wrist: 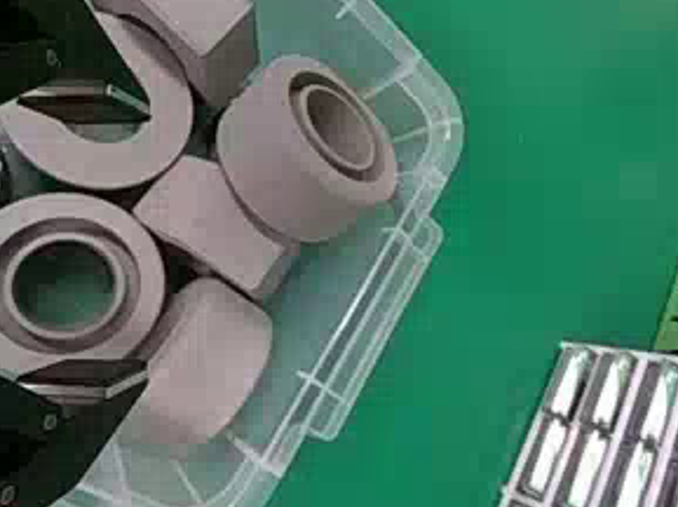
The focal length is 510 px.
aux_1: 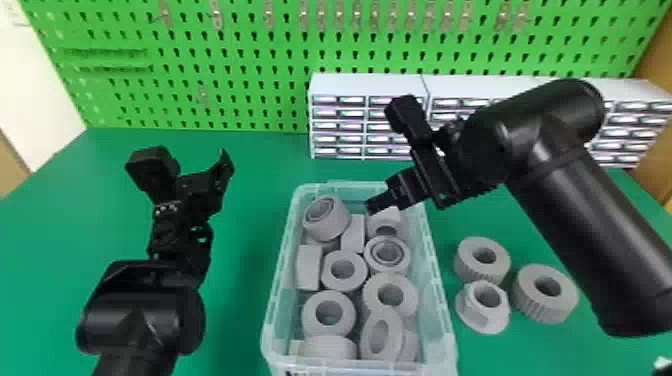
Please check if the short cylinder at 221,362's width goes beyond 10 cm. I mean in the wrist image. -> no
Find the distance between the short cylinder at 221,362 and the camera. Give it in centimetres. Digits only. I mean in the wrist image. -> 26.3
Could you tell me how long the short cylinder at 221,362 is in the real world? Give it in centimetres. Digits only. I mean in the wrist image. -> 8.2
